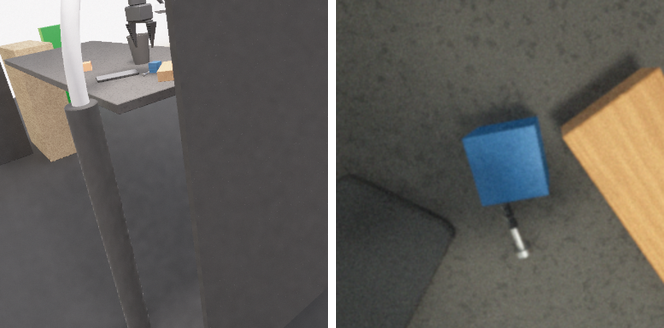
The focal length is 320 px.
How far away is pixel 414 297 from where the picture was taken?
222mm

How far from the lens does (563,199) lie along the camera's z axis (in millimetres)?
195

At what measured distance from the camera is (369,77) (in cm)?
19.6

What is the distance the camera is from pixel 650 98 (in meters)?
0.142

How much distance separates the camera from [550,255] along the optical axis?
0.207m

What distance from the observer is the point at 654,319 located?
0.681ft

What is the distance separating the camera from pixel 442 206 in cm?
20.9

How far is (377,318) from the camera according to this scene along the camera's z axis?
23.1 cm

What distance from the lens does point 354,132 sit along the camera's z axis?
205 millimetres
